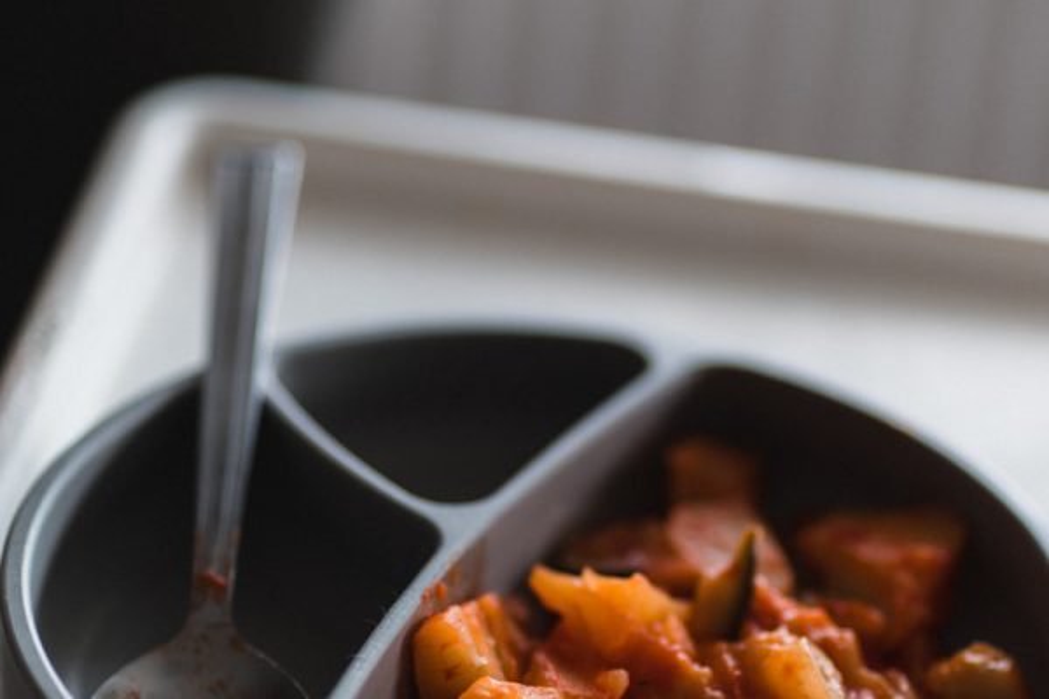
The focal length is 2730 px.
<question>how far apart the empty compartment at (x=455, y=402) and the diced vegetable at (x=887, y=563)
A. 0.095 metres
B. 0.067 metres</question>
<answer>A. 0.095 metres</answer>
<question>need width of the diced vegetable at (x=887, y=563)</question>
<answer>0.025 metres</answer>
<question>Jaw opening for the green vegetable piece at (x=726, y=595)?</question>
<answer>0.010 metres</answer>
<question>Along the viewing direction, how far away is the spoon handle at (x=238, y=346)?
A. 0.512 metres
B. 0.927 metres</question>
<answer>A. 0.512 metres</answer>
